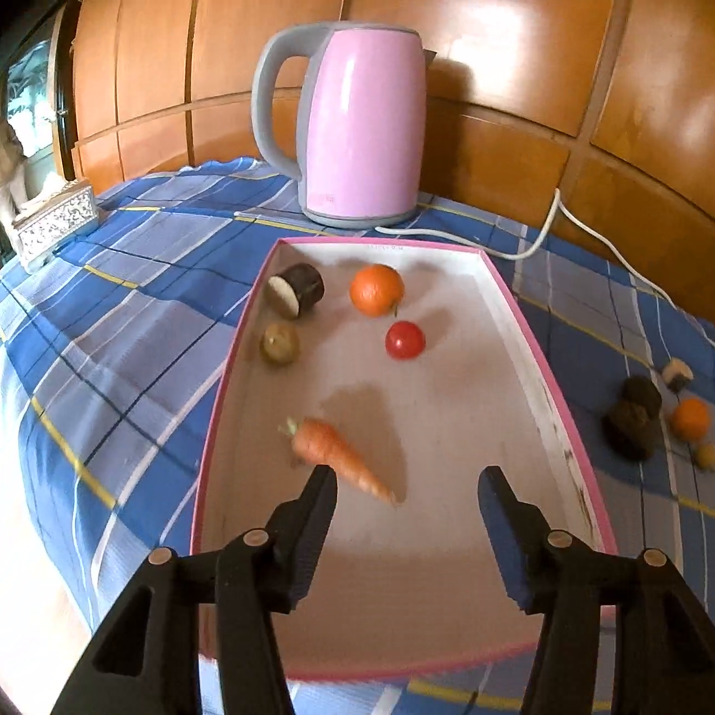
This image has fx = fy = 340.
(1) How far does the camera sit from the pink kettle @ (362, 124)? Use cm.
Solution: 26.3 cm
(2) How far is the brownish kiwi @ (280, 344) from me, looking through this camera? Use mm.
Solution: 195 mm
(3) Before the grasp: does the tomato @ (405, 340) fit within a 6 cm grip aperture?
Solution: yes
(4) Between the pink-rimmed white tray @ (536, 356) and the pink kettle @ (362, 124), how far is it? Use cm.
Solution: 27.8 cm
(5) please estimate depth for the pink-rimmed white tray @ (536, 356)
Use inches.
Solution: 8.4 in
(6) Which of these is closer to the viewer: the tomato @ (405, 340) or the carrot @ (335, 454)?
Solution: the carrot
